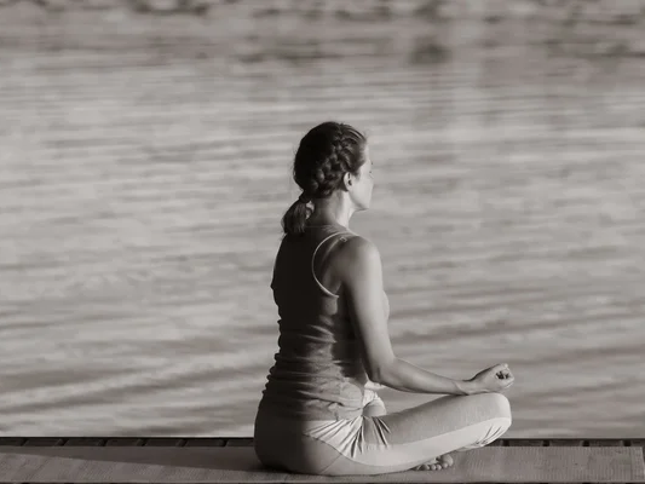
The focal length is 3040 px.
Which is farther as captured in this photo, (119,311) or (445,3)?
(445,3)

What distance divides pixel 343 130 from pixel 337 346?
0.47 m

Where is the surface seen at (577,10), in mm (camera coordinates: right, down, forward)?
(4226, -3836, 50290)

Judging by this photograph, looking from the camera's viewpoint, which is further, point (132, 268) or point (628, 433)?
point (132, 268)

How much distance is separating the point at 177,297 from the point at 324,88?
16.5 metres

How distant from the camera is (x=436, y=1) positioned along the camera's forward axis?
172ft

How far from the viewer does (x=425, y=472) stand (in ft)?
22.5

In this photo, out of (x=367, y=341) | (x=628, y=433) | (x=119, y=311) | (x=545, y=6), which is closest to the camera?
(x=367, y=341)

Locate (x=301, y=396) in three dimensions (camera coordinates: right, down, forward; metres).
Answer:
(-0.05, 0.34, 6.65)

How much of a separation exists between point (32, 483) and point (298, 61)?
2923cm

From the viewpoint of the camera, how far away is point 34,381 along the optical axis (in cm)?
1090

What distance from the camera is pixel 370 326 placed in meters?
6.50

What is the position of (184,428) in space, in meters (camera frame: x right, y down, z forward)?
(-0.44, 0.59, 9.66)

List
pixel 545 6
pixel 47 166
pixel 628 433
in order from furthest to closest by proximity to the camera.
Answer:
pixel 545 6 > pixel 47 166 > pixel 628 433

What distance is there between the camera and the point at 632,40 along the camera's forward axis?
4071 centimetres

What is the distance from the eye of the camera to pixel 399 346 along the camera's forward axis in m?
11.7

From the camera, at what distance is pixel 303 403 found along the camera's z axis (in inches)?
261

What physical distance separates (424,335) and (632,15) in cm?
3749

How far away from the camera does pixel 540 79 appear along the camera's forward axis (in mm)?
32791

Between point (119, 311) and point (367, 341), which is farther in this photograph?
point (119, 311)

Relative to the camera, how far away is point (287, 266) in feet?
22.1

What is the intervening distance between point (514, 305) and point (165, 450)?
5776mm

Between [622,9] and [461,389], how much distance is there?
4442 centimetres
